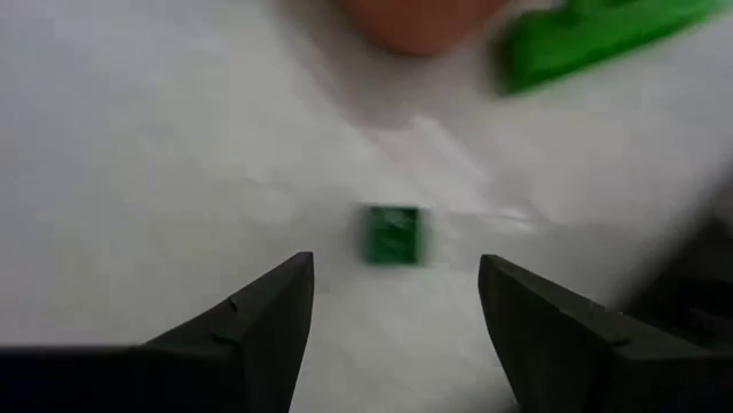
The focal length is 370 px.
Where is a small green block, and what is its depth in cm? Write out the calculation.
Pixel: (393, 233)
Opposite edges: (365, 235), (422, 235)
Apparent size = 422 - 365 = 57 px
Actual size ~ 3.2 cm
Depth = focal length * actual size / apparent size = 370 * 3.2 / 57 = 20.8 cm
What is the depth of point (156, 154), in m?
0.208
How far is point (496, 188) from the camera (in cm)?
23.2
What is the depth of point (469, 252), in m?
0.230
